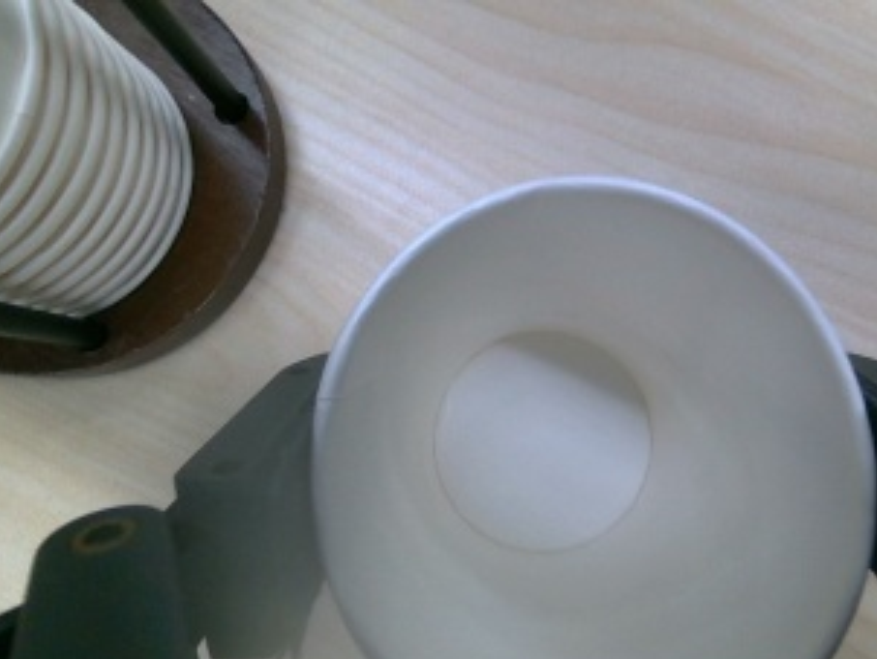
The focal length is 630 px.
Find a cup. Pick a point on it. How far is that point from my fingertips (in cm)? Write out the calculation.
Where the fingertips would meet: pixel (577, 384), depth ≈ 11.2 cm
Cup: pixel (553, 436), depth ≈ 14.9 cm
Forward = object depth - fingertip depth = 14.9 - 11.2 = 3.7 cm
Right of the fingertips ≈ -0.3 cm
Down from the fingertips ≈ 1.5 cm
Straight-line distance = √(forward² + right² + down²) = √(3.7² + (-0.3)² + 1.5²) = 4.0 cm
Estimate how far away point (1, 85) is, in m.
0.098
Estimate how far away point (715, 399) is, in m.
0.113
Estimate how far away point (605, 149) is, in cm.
16.4
